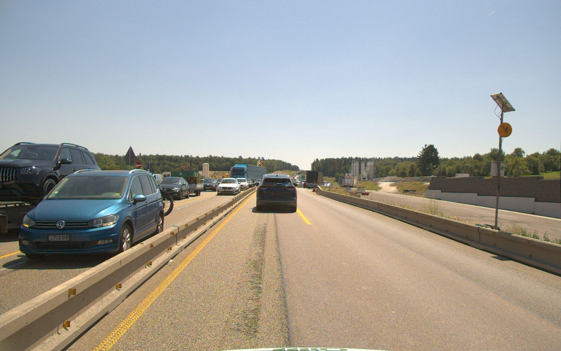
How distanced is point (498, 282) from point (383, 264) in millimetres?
2032

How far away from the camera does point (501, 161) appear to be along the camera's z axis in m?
11.9

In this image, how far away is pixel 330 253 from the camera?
31.6 ft

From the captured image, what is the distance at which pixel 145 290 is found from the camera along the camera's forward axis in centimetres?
631

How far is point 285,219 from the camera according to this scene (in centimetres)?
1693

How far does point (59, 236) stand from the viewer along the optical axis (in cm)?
853

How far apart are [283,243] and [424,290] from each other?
4.60 metres

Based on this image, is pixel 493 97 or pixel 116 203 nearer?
pixel 116 203

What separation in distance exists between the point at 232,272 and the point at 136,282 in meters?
1.67

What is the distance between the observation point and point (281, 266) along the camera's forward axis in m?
8.04

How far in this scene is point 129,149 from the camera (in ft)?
127

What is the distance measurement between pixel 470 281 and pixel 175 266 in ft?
15.8

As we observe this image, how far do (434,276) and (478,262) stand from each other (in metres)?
2.22

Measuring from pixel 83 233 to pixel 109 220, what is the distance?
52cm

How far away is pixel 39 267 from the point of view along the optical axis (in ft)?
26.7

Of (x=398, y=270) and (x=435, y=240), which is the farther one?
(x=435, y=240)

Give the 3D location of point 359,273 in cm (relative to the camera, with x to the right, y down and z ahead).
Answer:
(119, 153, 752)

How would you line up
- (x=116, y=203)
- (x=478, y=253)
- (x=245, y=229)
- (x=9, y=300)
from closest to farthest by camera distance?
(x=9, y=300) < (x=116, y=203) < (x=478, y=253) < (x=245, y=229)

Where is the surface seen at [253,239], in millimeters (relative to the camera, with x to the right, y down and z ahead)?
(-782, 1559, 11558)

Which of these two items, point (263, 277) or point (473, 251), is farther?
point (473, 251)

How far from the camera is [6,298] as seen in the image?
19.5 feet

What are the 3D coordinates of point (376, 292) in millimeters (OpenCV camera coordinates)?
(1233, 1546, 6387)

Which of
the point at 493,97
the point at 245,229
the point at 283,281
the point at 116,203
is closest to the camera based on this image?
the point at 283,281
